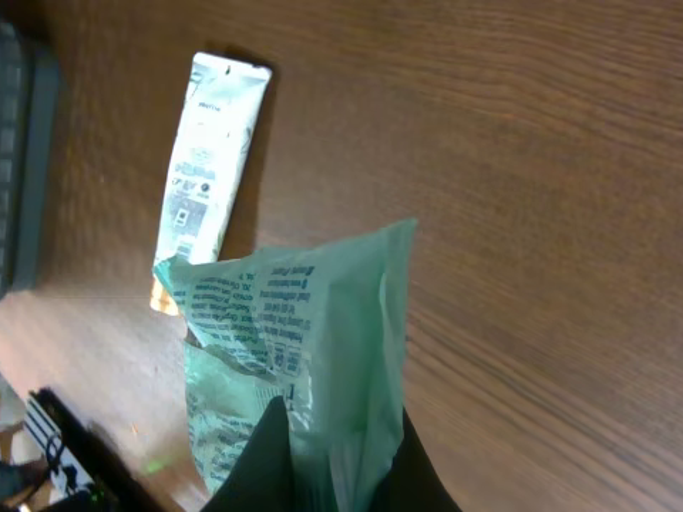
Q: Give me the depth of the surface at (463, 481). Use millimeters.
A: The range from the camera to the surface at (463, 481) is 302 mm.
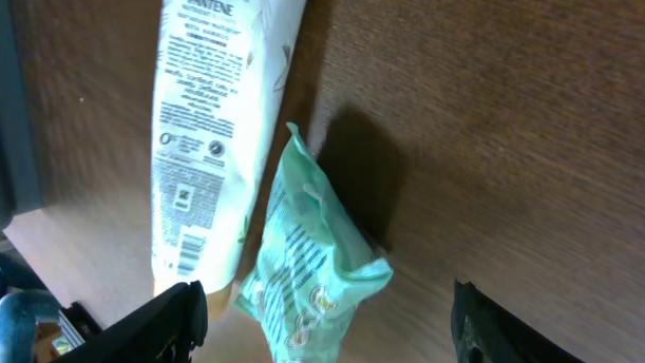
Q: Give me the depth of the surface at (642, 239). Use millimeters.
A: The range from the camera to the surface at (642, 239) is 107 mm.
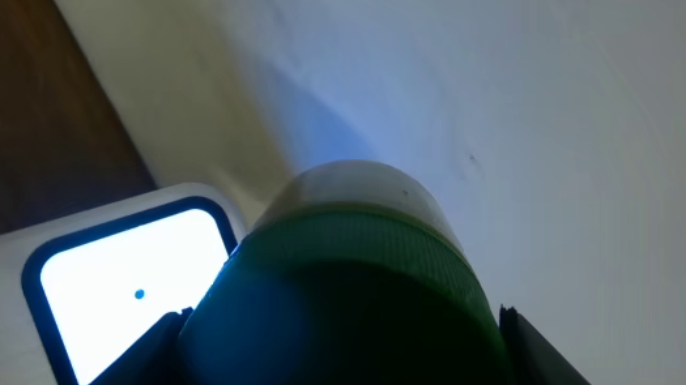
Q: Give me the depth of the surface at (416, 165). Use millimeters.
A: The range from the camera to the surface at (416, 165) is 189 mm.
